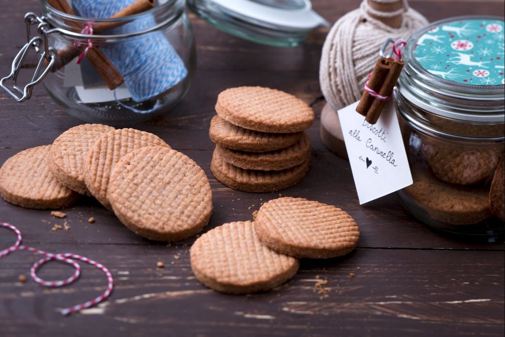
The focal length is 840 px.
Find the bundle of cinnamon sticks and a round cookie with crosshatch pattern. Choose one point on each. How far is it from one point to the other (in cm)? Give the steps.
Bundle of cinnamon sticks: at (379, 87), depth ≈ 53.9 cm
Round cookie with crosshatch pattern: at (238, 260), depth ≈ 50.3 cm
Difference across the image ≈ 14.1 cm
Depth difference = 53.9 - 50.3 = 3.6 cm
Distance = sqrt(difference across the image^2 + depth difference^2) = sqrt(14.1^2 + 3.6^2) = 14.6 cm
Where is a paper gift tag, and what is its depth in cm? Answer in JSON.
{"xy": [375, 153], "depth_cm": 55.7}
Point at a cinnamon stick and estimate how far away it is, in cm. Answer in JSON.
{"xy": [384, 91], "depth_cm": 53.4}
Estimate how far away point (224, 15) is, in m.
0.704
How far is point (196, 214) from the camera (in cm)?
53.0
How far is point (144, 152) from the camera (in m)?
0.550
